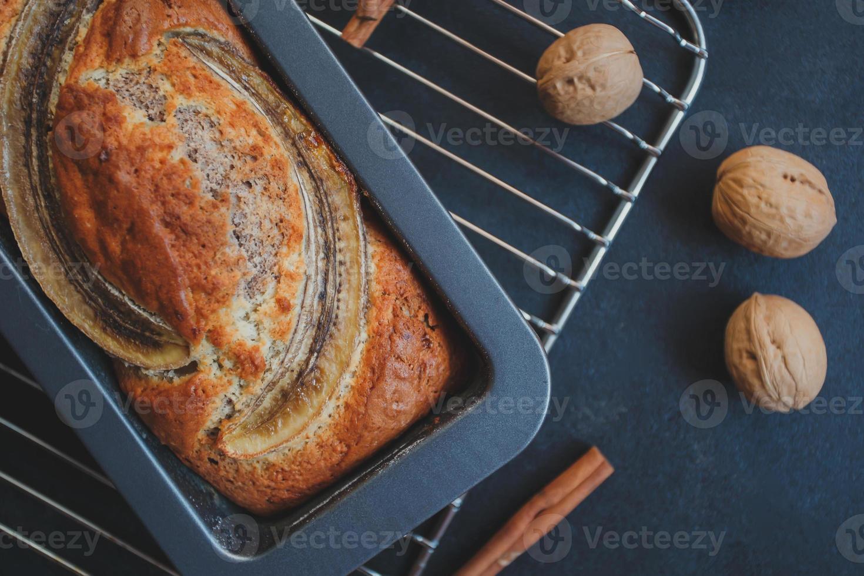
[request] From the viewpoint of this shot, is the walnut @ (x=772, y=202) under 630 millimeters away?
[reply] Yes.
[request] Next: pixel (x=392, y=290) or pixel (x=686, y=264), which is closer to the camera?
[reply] Pixel (x=392, y=290).
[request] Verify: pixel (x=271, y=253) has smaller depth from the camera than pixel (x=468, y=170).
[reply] Yes.
